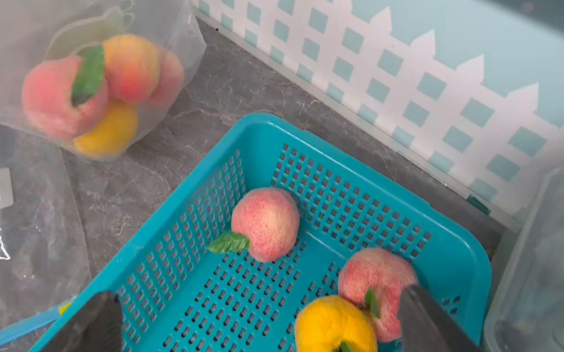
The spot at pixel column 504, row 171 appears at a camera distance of 20.6 inches.
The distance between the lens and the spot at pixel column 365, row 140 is 22.0 inches.
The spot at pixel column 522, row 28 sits 15.9 inches from the camera.
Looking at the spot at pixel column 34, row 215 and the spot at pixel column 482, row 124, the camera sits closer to the spot at pixel column 34, row 215.
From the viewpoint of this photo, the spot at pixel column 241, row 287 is 16.6 inches away.
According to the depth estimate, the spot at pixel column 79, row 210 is 17.2 inches from the camera.
